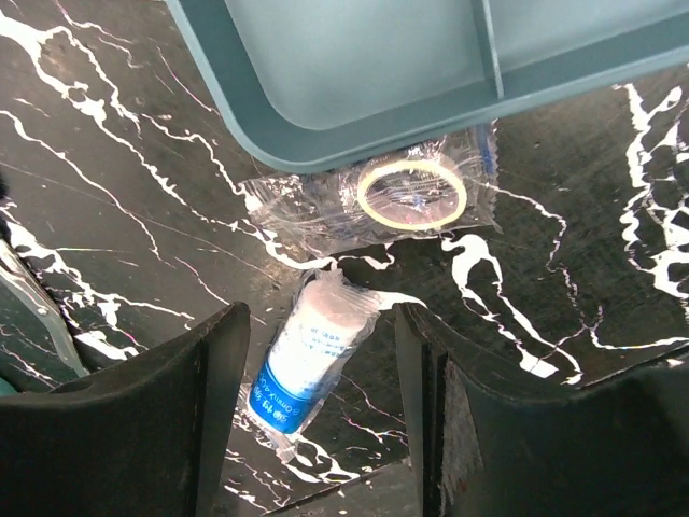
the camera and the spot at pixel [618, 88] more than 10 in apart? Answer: Nope
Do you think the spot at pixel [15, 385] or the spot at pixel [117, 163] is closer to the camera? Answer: The spot at pixel [117, 163]
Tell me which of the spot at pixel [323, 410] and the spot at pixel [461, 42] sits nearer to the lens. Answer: The spot at pixel [461, 42]
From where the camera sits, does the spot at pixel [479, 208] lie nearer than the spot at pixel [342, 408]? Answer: Yep
